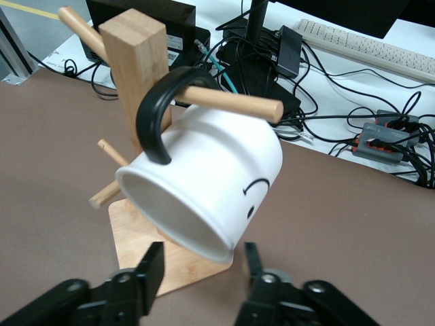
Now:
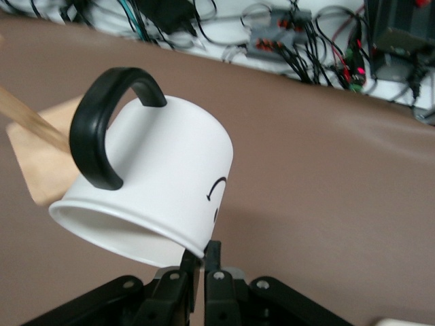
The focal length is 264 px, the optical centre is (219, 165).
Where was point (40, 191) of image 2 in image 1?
hidden
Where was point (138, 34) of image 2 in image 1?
hidden
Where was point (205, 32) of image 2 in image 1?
[310, 128]
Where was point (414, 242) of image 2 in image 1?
out of view
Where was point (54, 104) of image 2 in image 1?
hidden
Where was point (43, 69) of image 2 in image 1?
hidden
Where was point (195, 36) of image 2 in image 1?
[301, 130]
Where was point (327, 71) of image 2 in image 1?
out of view
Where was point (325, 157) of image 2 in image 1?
out of view
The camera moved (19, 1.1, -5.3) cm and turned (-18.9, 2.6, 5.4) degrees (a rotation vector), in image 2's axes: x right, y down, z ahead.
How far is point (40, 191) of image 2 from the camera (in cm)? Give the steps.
In image 1: hidden, so can't triangulate
Depth by eye ≈ 45.2 cm
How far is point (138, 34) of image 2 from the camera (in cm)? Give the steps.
In image 1: hidden, so can't triangulate
Depth by eye ≈ 56.2 cm
